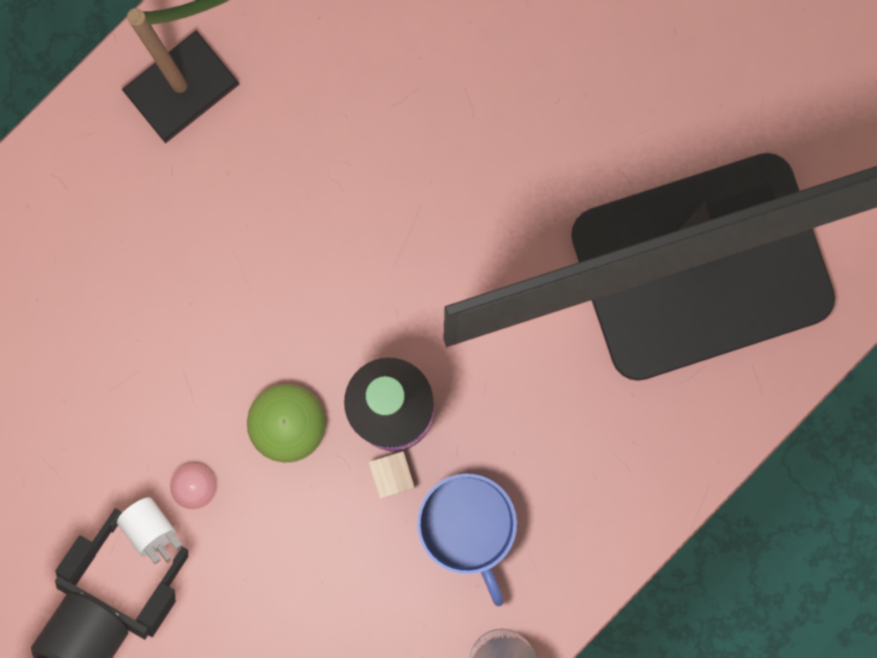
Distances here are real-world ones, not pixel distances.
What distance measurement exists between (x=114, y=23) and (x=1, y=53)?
0.547ft

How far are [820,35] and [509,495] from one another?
20.91 inches

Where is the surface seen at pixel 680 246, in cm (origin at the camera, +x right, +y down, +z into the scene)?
(18.3, -6.3, 146.8)

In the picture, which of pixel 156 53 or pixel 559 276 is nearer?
pixel 559 276

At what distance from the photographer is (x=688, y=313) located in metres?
1.825

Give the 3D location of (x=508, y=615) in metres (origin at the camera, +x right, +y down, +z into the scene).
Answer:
(0.065, 0.268, 1.811)

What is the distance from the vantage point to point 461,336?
1.653 meters

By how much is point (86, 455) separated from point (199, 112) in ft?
1.118

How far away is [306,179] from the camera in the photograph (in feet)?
6.053

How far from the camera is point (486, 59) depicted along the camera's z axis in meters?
1.855

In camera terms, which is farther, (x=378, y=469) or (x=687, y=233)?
(x=378, y=469)

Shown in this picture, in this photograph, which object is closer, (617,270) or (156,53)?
(617,270)

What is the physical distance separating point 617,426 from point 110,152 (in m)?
0.548

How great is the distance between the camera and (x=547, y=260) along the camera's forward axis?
1839 millimetres

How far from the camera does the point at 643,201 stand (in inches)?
72.17

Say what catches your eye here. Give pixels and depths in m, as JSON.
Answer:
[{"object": "ball", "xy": [193, 486], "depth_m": 1.779}, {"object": "bottle", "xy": [390, 403], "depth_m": 1.526}]

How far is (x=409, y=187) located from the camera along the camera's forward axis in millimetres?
1844

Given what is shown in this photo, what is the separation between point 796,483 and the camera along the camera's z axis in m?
2.717
